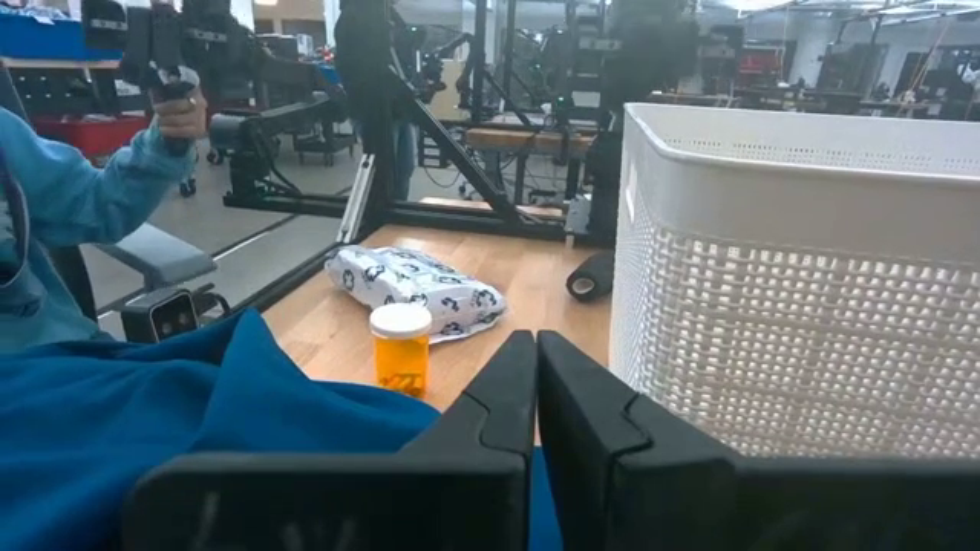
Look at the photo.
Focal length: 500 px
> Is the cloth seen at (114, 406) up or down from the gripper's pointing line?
Down
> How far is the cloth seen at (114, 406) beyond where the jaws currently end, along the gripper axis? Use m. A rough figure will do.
About 0.08 m
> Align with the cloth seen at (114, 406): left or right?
Left
